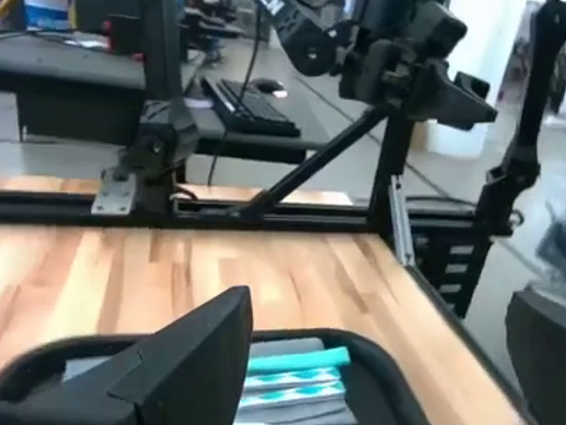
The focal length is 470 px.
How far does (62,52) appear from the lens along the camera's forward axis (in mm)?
1081

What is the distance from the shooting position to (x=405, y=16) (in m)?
0.504

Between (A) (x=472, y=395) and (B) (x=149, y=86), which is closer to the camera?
(A) (x=472, y=395)

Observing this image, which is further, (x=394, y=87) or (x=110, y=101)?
(x=110, y=101)

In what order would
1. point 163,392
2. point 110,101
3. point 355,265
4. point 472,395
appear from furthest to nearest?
point 110,101
point 355,265
point 472,395
point 163,392

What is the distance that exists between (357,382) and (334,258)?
252mm

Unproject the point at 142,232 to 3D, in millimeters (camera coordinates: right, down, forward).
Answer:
(-200, 29, 700)

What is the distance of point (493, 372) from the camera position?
48.7 centimetres

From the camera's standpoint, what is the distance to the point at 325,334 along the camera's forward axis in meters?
0.494

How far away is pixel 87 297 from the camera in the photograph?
0.550m

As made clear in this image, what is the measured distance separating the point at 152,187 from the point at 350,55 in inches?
13.38

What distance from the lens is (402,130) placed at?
74.1 cm

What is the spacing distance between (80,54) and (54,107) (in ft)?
0.650

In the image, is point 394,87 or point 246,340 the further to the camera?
point 394,87

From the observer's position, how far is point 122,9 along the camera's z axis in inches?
50.04

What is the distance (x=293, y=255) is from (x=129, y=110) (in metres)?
0.510

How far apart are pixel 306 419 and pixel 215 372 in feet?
1.120

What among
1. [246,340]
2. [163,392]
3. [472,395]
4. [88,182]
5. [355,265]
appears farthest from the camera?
[88,182]

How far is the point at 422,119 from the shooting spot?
472 mm

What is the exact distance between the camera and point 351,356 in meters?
0.483

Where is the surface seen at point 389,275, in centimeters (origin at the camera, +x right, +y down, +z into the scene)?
(15.3, 9.0, 65.7)

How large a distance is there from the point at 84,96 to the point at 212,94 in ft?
1.119

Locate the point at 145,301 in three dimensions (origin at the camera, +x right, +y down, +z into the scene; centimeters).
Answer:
(-15.5, 10.2, 55.1)
